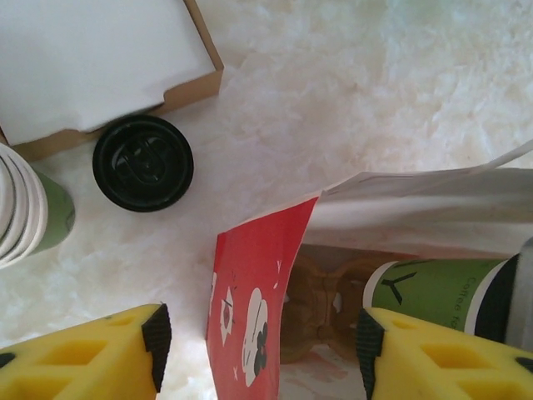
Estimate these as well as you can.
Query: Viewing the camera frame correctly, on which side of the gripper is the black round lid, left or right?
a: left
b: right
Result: a
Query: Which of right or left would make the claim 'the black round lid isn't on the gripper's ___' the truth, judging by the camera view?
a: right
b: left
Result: a
